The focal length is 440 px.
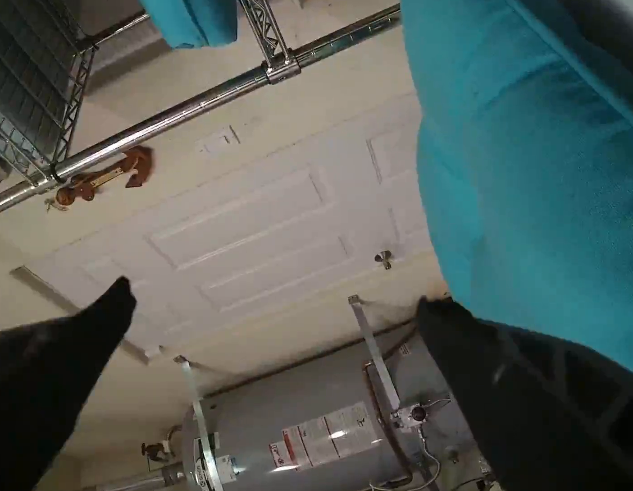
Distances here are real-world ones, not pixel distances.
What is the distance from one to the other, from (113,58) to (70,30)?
14.1 centimetres

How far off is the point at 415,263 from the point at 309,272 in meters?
0.464

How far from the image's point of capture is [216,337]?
199.9cm

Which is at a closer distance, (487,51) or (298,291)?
(487,51)

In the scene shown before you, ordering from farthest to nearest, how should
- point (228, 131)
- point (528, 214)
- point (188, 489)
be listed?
1. point (188, 489)
2. point (228, 131)
3. point (528, 214)

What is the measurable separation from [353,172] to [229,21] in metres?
1.042

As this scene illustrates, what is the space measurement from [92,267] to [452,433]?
60.48 inches

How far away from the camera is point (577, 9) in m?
0.240

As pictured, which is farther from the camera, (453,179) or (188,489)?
(188,489)

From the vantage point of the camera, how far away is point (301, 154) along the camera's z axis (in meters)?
1.323

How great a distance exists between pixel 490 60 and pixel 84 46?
2.843 feet

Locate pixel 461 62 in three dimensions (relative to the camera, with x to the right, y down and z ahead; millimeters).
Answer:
(82, -100, 237)

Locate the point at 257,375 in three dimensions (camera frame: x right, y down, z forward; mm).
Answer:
(-299, 690, 2331)

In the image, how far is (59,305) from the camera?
1.544m

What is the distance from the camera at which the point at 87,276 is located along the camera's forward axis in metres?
1.507

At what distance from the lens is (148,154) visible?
1145 millimetres

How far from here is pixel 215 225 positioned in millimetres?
1470

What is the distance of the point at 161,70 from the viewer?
3.198ft

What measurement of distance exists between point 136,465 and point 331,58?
8.613 ft

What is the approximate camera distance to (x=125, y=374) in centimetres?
204.3

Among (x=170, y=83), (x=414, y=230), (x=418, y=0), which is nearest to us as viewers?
(x=418, y=0)

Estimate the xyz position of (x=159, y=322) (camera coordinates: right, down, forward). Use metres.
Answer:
(-0.658, 0.337, 1.830)

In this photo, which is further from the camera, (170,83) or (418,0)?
(170,83)
